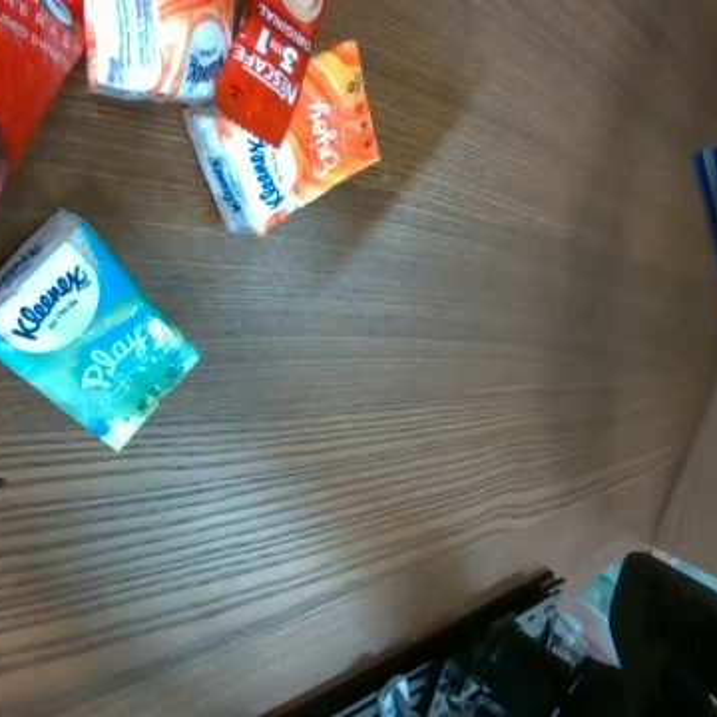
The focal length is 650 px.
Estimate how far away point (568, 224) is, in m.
0.472
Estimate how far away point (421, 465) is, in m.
0.448
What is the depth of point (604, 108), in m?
0.450
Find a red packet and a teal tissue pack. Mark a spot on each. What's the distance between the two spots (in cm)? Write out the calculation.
Red packet: pixel (259, 80), depth ≈ 22.5 cm
Teal tissue pack: pixel (60, 317), depth ≈ 20.8 cm
Difference in the image plane ≈ 10.5 cm
Depth difference = 22.5 − 20.8 = 1.7 cm
Straight-line distance = √(difference in the image plane² + depth difference²) = √(10.5² + 1.7²) = 10.6 cm
